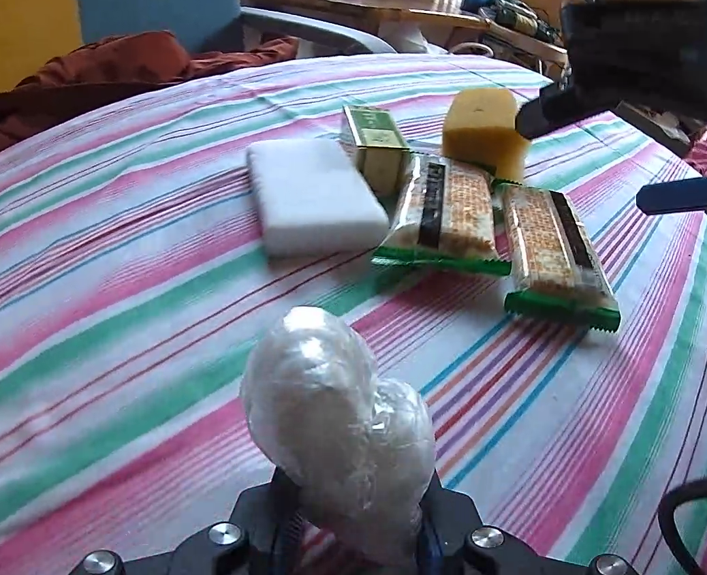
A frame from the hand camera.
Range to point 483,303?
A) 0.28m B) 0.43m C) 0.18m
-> C
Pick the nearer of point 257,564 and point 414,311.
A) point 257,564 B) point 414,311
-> A
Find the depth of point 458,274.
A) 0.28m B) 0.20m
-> B
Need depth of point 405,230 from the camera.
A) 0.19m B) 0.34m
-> A
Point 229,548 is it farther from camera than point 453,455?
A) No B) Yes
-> A
